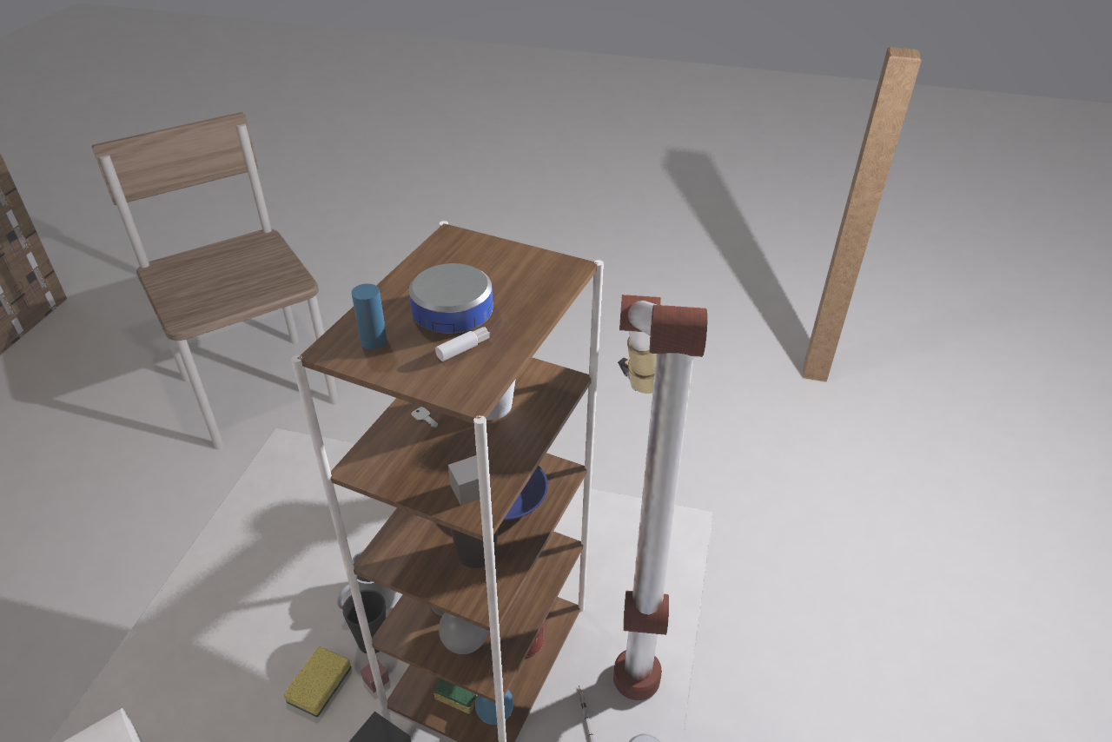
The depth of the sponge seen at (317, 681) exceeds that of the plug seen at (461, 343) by 45.3 centimeters.
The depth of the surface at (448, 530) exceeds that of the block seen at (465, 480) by 20.4 centimeters.
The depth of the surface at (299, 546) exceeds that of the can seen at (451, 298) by 65.6 centimeters.
